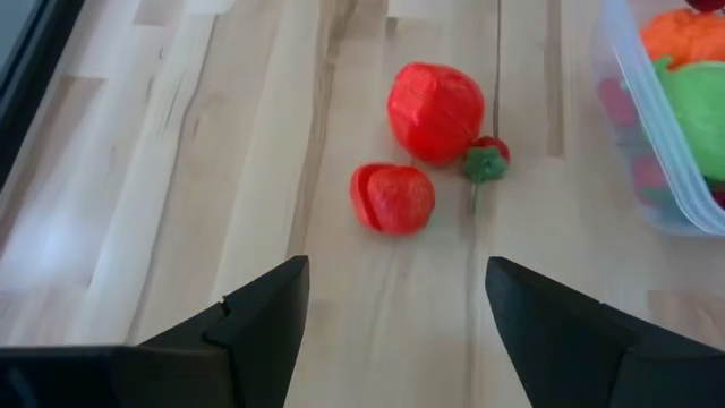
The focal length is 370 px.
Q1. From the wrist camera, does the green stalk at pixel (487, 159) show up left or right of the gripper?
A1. I'd say right.

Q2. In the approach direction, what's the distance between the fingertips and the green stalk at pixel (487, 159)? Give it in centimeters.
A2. Around 13.1cm forward.

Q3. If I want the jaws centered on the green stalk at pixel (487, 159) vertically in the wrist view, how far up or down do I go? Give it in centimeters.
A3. I'd say 0.6cm up.

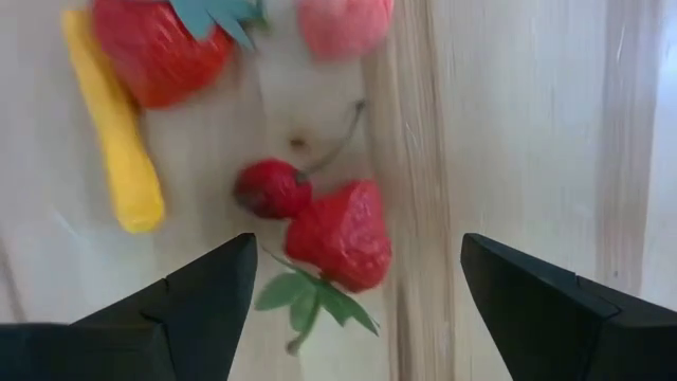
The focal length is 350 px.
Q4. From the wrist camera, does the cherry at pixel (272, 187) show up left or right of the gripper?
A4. I'd say left.

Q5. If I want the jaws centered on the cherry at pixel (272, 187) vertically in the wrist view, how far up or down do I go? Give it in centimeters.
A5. I'd say 2.1cm up.

